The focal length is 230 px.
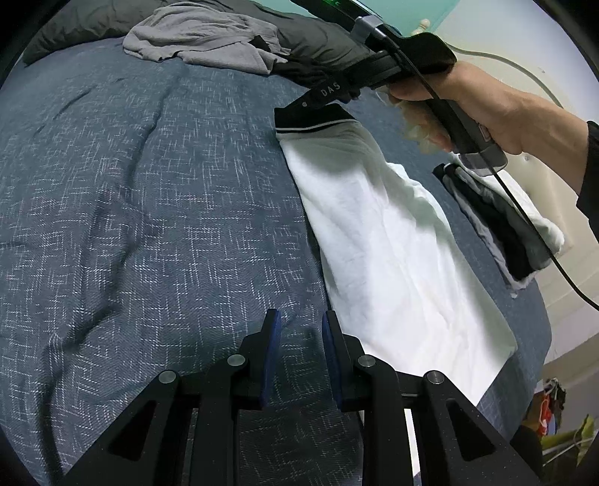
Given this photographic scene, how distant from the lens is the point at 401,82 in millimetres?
123

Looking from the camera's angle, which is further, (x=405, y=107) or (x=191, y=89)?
(x=191, y=89)

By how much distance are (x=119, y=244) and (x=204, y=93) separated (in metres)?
0.260

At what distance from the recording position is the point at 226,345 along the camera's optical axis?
0.422 feet

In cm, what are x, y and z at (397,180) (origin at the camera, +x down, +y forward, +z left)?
(-9.3, 25.0, -11.7)

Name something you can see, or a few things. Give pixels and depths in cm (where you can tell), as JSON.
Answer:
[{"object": "crumpled grey garment", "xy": [202, 33]}, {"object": "black collar", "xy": [325, 117], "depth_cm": 22.4}, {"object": "blue bedspread", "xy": [149, 209], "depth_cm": 14.1}]

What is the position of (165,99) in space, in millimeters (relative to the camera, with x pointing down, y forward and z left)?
(-201, 207, 169)

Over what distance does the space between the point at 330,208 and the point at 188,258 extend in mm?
120

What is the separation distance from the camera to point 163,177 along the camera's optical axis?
0.157 meters

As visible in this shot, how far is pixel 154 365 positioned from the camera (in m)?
0.104

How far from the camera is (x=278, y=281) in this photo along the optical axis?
0.165m

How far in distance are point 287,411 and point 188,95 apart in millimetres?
363

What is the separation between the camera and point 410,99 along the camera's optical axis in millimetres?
136

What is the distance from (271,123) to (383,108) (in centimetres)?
59.4

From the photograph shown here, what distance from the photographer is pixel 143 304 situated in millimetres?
117

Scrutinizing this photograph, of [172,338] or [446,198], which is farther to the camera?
[446,198]

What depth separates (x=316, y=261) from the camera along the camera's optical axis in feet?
0.629

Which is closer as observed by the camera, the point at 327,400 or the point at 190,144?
the point at 327,400
